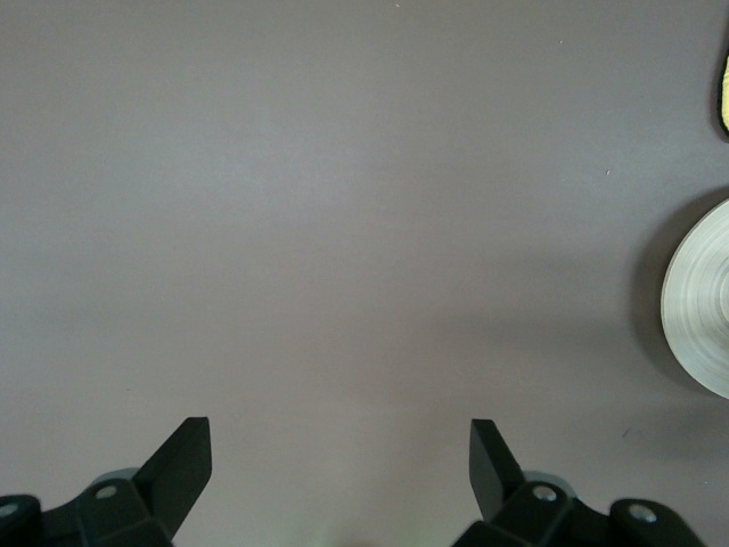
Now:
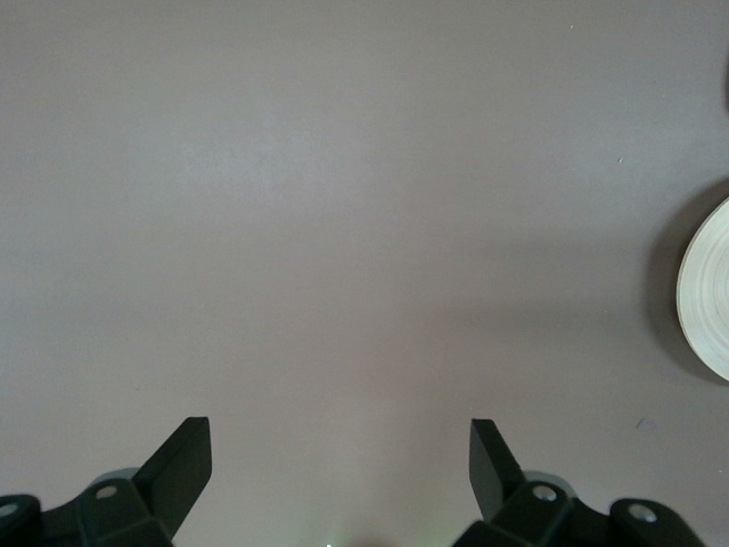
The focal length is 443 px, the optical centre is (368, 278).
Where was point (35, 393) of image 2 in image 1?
[27, 390]
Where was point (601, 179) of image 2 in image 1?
[589, 190]
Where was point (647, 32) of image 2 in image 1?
[634, 48]
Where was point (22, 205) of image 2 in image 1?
[20, 204]
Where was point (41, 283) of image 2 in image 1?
[37, 281]
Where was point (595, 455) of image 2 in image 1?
[581, 463]
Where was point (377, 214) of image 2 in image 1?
[369, 220]
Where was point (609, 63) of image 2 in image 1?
[598, 77]
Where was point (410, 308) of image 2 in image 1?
[400, 313]
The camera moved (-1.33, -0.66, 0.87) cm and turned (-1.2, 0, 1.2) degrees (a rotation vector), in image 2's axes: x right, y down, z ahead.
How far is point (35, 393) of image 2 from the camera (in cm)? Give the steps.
Same point in image 1: (27, 390)
Lens distortion: small
Corrected for the turn = (27, 390) rotated by (1.2, 0, -1.2) degrees = (31, 387)
Disparity in y = 387 - 393 = -6 px, too small to triangulate
Depth by eye ≈ 71.1 cm
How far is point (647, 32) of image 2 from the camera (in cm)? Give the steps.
Same point in image 1: (634, 48)
Lens distortion: small
Corrected for the turn = (634, 48) rotated by (1.2, 0, -1.2) degrees = (632, 30)
Disparity in x = 632 - 647 = -15 px
Pixels from centre = 632 - 368 = 264 px
Depth = (focal length * move right - pixels from centre * move ahead) / disparity = (443 * (-1.33) - 264 * 0.87) / (-15) = (-589.19 - 229.68) / (-15) = -818.87 / (-15) = 54.6 cm
